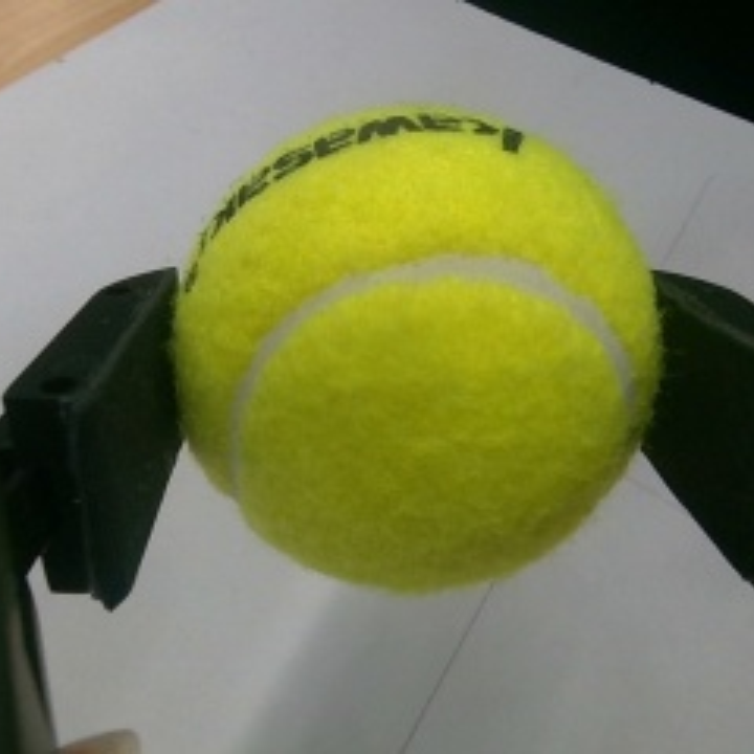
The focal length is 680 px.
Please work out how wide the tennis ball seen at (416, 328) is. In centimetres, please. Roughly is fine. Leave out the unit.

5

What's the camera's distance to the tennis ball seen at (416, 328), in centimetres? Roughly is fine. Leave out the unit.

6

